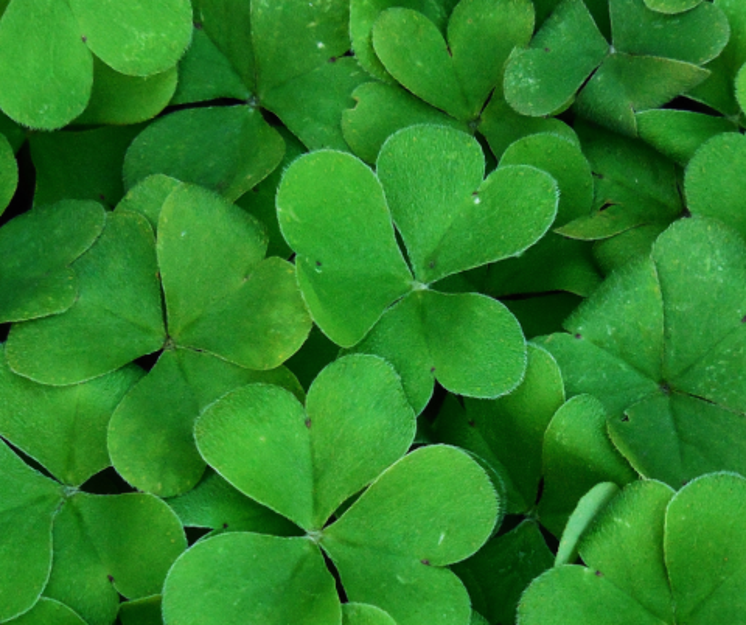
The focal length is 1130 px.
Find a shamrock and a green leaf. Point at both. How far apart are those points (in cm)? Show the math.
Shamrock: pixel (187, 294), depth: about 12.9 cm
Green leaf: pixel (310, 439), depth: about 12.3 cm
Offset across the image: about 2.1 cm
Depth offset = 12.9 - 12.3 = 0.6 cm
Straight-line distance = sqrt(offset across the image^2 + depth offset^2) = sqrt(2.1^2 + 0.6^2) = 2.2 cm
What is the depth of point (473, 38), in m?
0.140
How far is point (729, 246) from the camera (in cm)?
12.7
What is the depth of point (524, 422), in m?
0.128
